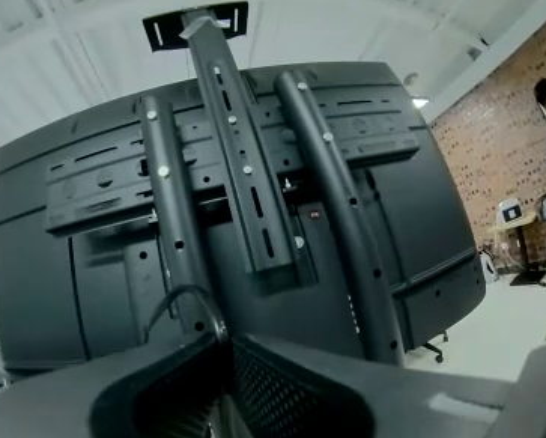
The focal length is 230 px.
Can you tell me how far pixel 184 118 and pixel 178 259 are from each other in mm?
328

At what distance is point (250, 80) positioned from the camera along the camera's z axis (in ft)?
1.614

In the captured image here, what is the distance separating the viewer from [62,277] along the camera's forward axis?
29.1 cm

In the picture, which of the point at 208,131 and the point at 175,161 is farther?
the point at 208,131

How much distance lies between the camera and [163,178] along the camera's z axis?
0.245 m

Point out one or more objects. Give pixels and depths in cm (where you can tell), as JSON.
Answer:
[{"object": "cable", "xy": [176, 292]}, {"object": "screen stand", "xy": [224, 124], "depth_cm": 32.6}]

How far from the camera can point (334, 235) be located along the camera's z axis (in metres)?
0.291

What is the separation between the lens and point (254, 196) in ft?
1.032

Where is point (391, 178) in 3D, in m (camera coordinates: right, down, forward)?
(0.251, -0.084, 0.467)

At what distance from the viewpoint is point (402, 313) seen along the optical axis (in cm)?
38.2

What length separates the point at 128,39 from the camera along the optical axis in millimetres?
1120

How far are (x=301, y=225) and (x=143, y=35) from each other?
175.4 cm

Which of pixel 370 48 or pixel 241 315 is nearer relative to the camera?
pixel 241 315

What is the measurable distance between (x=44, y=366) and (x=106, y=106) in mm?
583

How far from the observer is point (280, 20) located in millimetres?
1436

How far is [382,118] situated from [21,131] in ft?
8.924

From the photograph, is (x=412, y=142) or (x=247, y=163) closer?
(x=247, y=163)

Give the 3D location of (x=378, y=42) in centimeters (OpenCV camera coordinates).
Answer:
(109.7, -168.2, 187.5)
